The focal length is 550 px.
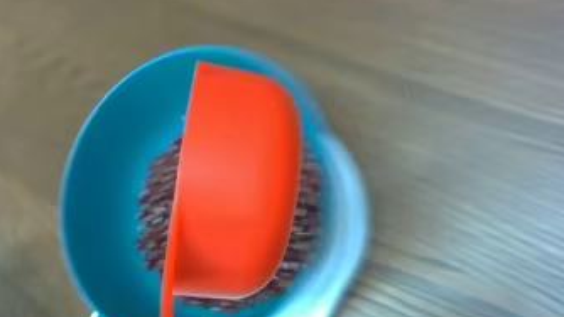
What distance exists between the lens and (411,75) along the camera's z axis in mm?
374

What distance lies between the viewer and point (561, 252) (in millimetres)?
323

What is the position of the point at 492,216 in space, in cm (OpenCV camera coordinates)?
(11.7, 3.4, 33.8)

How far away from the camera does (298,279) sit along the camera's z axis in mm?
318

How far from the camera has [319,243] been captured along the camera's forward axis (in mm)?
319

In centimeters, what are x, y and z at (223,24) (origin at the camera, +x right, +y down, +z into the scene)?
(-4.7, -10.5, 43.3)

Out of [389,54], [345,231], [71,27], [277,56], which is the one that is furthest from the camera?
[71,27]

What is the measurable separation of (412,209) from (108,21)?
304mm

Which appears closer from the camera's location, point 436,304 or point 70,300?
point 436,304

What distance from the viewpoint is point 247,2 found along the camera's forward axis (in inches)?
16.95

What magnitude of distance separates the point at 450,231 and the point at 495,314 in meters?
0.051

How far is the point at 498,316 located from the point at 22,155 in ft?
1.296

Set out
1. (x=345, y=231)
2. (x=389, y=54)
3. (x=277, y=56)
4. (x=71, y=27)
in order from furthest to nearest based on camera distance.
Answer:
1. (x=71, y=27)
2. (x=277, y=56)
3. (x=389, y=54)
4. (x=345, y=231)

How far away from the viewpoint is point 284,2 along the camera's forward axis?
41.9 centimetres

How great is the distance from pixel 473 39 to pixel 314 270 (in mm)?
175

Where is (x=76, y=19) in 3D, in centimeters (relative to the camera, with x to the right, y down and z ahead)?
(-19.0, -13.0, 49.0)

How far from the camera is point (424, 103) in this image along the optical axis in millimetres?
367

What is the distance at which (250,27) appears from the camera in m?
0.423

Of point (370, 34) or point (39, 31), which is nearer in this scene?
point (370, 34)

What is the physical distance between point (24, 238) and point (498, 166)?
0.370 m

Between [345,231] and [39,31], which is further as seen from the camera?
[39,31]

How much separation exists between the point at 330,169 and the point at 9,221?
303 mm

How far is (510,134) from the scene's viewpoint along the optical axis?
0.346m
